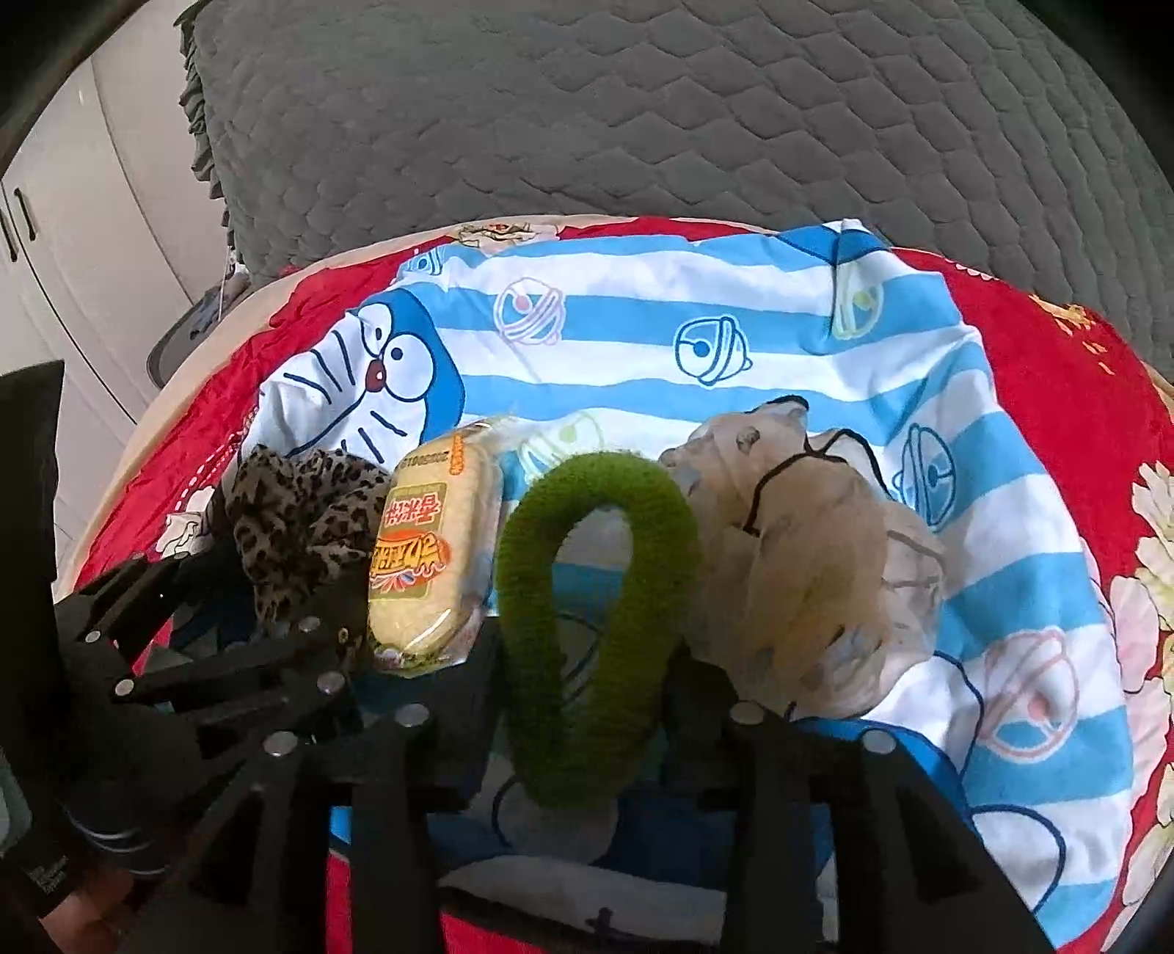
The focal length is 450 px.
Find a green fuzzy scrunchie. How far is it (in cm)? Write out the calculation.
Location: (569, 759)
Opposite edges: (500, 609), (673, 650)
Size in the image = √((673 − 500)² + (650 − 609)²) = 178 px
True size ≈ 4.2 cm
Depth = focal length × true size / size in the image = 450 × 4.2 / 178 = 10.6 cm
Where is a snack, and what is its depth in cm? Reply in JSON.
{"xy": [438, 528], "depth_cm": 13.5}
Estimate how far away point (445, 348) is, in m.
0.21
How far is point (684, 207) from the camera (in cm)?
33.4
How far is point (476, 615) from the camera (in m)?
0.12
